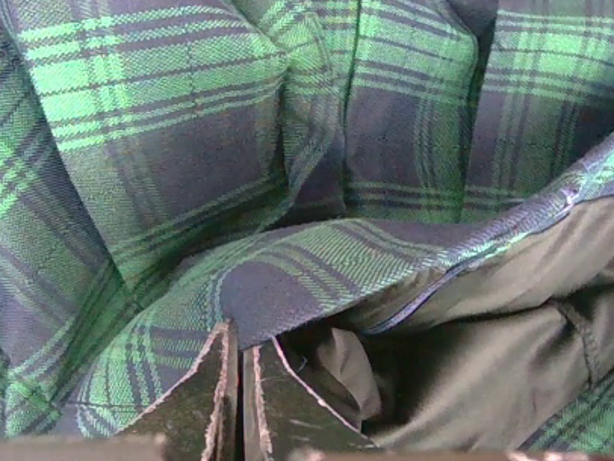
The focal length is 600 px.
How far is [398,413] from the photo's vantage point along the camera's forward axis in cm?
23.3

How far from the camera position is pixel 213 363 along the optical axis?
0.109m

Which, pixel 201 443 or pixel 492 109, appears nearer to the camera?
pixel 201 443

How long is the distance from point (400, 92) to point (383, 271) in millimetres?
168

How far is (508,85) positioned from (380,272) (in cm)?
17.0

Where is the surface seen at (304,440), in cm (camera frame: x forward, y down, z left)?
(7.7, 2.8, 0.0)

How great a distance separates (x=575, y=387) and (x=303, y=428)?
0.748ft

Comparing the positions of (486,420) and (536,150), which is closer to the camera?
(486,420)

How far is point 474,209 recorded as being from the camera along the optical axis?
11.75 inches

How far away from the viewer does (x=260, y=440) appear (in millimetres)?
78

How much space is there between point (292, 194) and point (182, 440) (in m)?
0.203

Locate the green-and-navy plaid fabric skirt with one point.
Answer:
(135, 124)

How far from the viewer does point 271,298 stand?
145mm

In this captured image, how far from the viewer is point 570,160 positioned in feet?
0.952

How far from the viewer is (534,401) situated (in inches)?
10.29

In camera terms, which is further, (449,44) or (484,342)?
(449,44)

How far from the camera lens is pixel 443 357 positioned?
0.793 ft

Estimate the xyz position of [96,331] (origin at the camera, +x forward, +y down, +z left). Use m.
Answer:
(0.237, 0.042, 0.088)
